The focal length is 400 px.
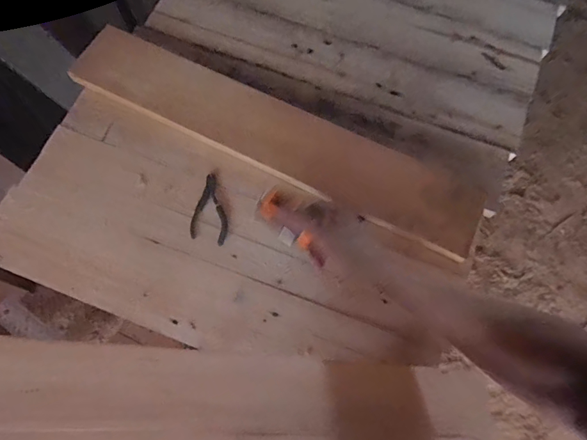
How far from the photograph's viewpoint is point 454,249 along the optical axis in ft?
1.77

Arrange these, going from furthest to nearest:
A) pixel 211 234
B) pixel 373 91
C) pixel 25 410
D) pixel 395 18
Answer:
pixel 395 18
pixel 373 91
pixel 211 234
pixel 25 410

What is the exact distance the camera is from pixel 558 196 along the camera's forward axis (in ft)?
4.59

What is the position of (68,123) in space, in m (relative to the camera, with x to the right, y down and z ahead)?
(-0.332, -0.142, 0.586)

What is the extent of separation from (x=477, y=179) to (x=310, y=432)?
1.408 ft

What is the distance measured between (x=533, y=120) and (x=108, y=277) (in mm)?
1536

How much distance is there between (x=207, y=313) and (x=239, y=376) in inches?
6.39

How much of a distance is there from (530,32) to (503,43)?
60 millimetres

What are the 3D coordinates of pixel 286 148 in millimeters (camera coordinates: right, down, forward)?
(-10, -104, 573)

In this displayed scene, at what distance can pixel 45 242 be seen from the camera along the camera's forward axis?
545 mm

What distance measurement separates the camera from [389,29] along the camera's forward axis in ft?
2.26

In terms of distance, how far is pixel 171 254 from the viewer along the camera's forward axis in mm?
544

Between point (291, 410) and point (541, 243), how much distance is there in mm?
1246

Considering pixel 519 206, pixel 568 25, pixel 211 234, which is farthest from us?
pixel 568 25

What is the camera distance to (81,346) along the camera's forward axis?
1.095ft

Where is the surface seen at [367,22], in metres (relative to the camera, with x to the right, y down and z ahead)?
(0.128, -0.342, 0.691)

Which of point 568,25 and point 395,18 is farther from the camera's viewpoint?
point 568,25

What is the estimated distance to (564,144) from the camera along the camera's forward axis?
4.771 feet

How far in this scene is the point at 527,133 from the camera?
1.47 metres

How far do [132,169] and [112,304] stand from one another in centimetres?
19.0

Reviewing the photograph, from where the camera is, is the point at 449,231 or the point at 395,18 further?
the point at 395,18

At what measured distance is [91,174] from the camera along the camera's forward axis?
57.2 centimetres

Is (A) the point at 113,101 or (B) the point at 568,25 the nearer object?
(A) the point at 113,101
